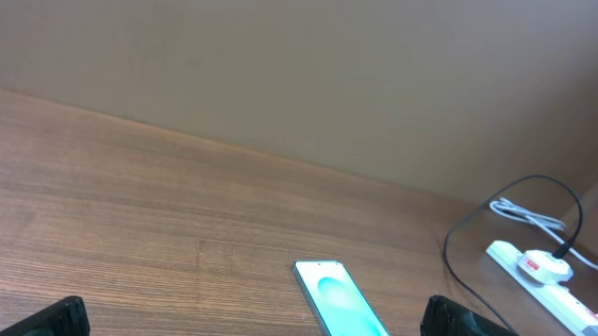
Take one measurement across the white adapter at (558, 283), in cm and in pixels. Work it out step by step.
Actual span: about 6.3 cm
Edges: (541, 302), (571, 270)
Span in the image = sqrt((571 - 541)^2 + (302 - 270)^2) = 44 px
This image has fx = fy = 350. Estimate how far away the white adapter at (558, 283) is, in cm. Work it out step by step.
Depth = focal length * actual span / span in the image = 350 * 6.3 / 44 = 50.1 cm
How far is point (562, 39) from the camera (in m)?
0.613
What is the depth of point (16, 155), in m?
0.393
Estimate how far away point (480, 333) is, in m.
0.073
